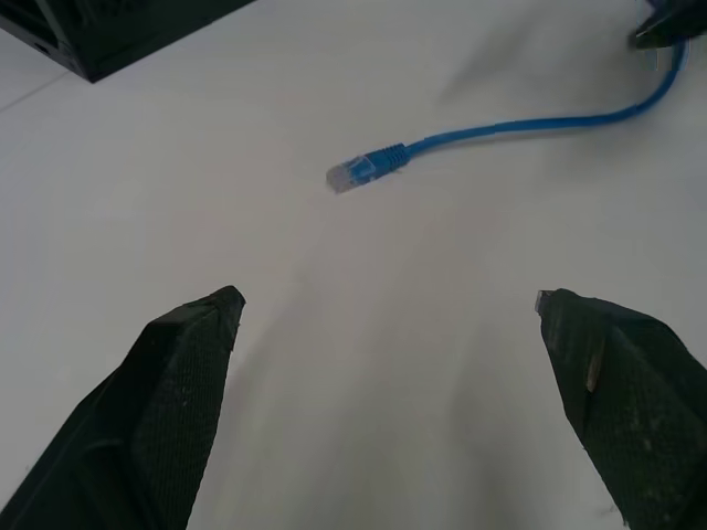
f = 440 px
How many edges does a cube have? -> A cube has 12 edges.
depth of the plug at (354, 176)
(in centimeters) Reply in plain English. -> The depth is 20.3 centimetres.
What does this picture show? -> It's a wrist-camera view of an open dark gripper over a white surface, with a blue cable and its connector lying ahead.
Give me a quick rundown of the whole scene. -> A blue network-style cable with a clear plug lies on a plain white surface, running off toward a dark object at the top right. Two dark gripper fingers come in from the bottom left and bottom right with nothing between them. Part of a black object shows in the top left corner.
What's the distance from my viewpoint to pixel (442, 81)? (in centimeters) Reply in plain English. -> Depth: 24.7 centimetres.
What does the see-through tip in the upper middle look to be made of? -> Clear plastic
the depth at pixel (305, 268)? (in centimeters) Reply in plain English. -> Somewhere near 17.5 centimetres.
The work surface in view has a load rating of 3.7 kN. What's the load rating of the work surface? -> The work surface is rated for 3.7 kN.
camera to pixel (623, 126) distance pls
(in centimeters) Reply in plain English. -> 21.7 centimetres, roughly.
